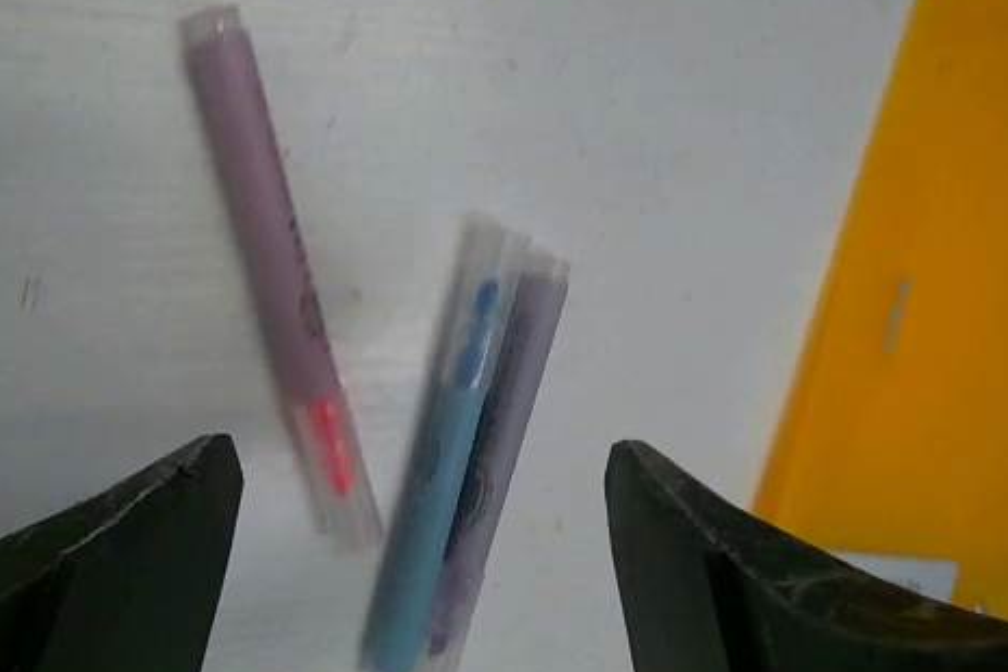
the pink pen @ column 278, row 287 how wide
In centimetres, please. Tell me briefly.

1.4 centimeters

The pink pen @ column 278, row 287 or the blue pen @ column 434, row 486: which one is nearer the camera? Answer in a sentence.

The pink pen is closer to the camera.

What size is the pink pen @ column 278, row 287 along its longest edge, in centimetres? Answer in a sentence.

It's about 12.5 centimeters long.

